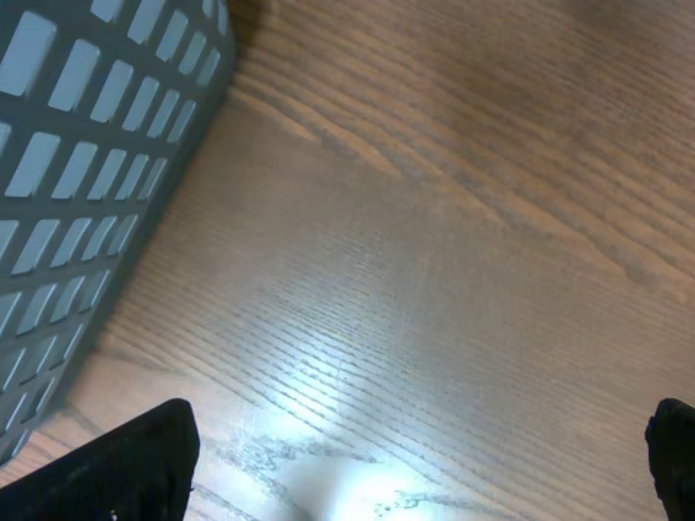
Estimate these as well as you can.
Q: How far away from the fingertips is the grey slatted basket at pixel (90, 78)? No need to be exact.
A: 18 cm
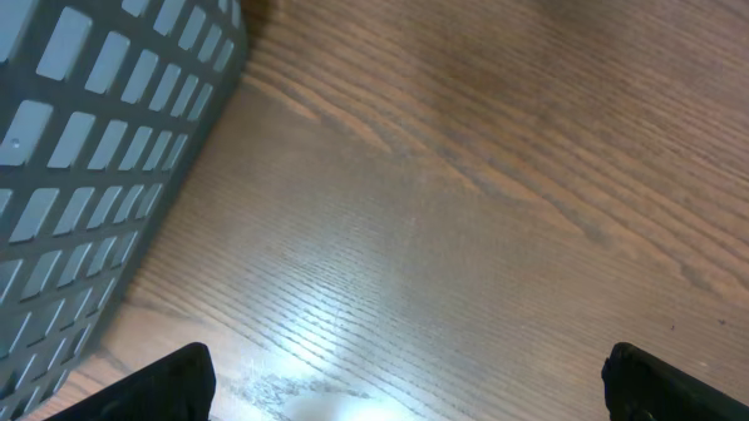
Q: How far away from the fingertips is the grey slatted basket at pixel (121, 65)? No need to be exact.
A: 18 cm
